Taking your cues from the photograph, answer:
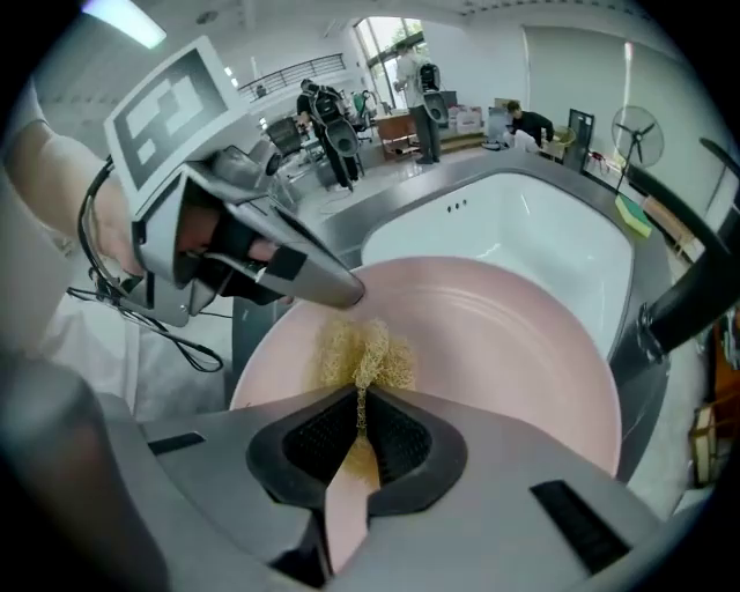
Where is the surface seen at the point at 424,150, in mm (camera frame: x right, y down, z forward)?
(818, -2193, 2088)

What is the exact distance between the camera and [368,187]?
2095 millimetres

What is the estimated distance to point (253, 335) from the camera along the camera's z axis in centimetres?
18.3

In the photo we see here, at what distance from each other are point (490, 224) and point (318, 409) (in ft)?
1.346

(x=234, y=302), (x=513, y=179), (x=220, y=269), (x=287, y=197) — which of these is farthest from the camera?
(x=287, y=197)

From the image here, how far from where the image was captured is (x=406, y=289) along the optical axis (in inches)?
5.16

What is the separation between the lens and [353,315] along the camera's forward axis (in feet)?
0.438

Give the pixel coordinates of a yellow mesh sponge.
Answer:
[367,353]

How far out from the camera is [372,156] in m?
2.467

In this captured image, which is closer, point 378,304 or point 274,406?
point 274,406

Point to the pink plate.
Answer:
(522, 348)

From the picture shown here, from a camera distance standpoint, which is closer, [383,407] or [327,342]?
[383,407]

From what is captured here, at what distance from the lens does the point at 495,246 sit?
1.020 ft

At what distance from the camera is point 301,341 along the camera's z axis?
0.128 metres

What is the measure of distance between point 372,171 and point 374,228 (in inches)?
110.05

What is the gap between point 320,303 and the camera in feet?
0.371

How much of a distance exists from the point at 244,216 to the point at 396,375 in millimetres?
128

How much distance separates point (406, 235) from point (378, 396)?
0.232m

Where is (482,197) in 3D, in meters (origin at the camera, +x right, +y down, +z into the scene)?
(0.220, -0.197, 0.279)
